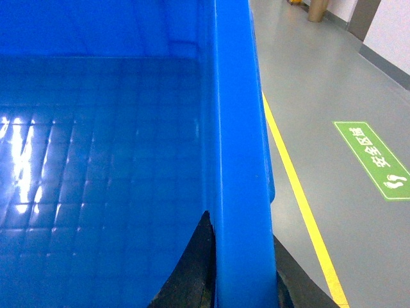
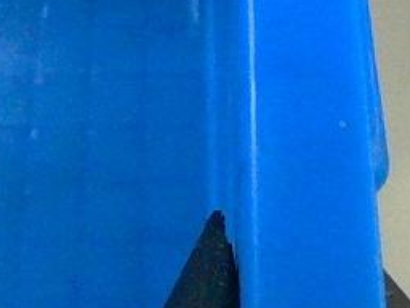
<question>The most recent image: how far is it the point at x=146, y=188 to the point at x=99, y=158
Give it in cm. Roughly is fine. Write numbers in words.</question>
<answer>Two centimetres</answer>
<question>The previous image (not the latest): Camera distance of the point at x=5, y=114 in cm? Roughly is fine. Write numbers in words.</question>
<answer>Twenty-seven centimetres</answer>
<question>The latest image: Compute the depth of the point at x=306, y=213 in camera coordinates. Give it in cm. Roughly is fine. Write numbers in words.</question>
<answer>Seven centimetres</answer>
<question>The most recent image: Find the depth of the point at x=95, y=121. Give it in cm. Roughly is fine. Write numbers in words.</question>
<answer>Twenty-four centimetres</answer>
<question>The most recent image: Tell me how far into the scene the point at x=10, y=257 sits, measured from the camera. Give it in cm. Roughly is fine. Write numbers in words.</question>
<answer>Twenty-three centimetres</answer>
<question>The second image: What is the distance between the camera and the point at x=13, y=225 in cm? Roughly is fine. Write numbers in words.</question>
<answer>Twenty-three centimetres</answer>
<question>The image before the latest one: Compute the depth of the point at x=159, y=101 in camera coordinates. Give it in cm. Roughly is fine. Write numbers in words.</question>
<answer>Twenty-seven centimetres</answer>
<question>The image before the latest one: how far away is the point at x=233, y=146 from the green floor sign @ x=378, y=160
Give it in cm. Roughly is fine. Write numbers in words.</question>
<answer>One hundred ninety centimetres</answer>
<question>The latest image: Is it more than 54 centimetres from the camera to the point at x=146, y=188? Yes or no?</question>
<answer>No</answer>
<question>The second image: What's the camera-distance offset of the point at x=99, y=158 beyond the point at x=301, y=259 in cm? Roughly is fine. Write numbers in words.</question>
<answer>Sixteen centimetres</answer>
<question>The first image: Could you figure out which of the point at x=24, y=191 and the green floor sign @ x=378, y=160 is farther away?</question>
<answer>The green floor sign @ x=378, y=160</answer>
